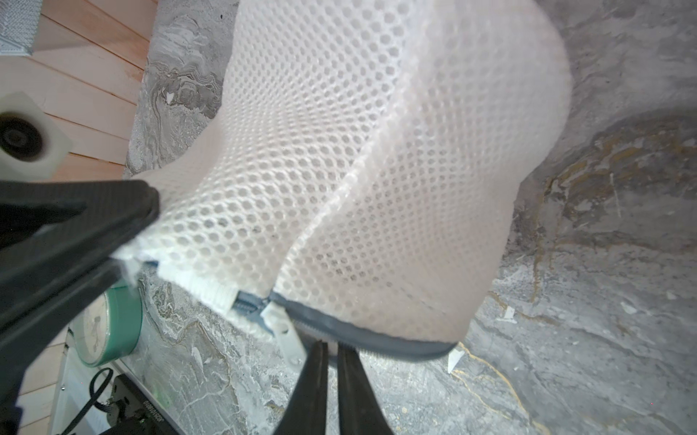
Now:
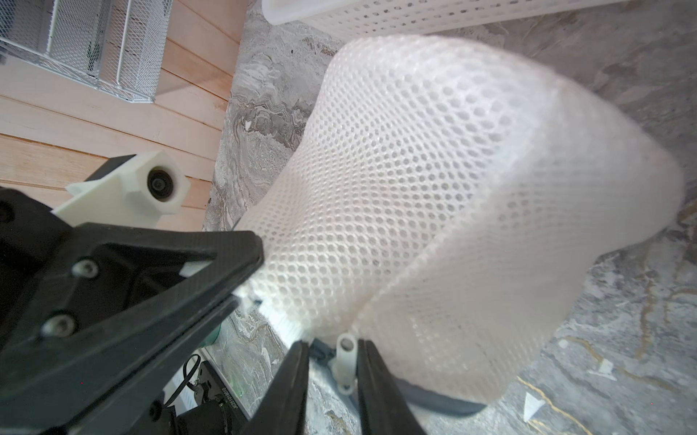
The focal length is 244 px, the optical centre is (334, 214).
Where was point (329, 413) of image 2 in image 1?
[269, 404]
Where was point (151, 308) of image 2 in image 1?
out of view
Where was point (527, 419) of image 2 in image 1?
[450, 370]
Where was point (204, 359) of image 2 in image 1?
[119, 372]
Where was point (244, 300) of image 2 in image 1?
[129, 263]
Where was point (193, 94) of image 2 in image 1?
[95, 56]
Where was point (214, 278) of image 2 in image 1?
[77, 234]
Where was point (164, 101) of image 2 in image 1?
[52, 60]
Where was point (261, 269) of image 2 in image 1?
[154, 224]
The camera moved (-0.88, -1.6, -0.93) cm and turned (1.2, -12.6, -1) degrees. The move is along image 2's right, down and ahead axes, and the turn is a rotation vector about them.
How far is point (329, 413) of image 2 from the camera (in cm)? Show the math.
Match in image 1: (269, 404)
Lens distortion: small, but non-square pixels can throw off triangulation
Estimated depth ≈ 26.7 cm
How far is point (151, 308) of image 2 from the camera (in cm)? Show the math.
Match in image 1: out of view, so can't triangulate
Estimated depth ≈ 8.0 cm
